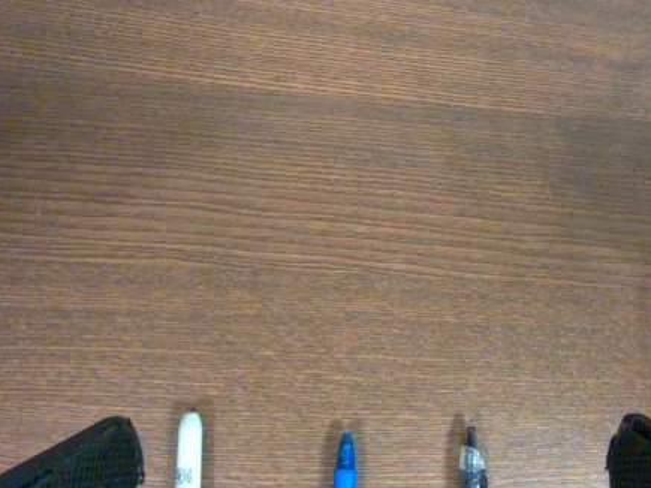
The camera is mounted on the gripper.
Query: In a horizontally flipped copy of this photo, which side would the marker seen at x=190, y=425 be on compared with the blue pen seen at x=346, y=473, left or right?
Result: right
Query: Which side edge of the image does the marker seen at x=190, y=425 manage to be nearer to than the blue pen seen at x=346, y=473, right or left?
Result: left
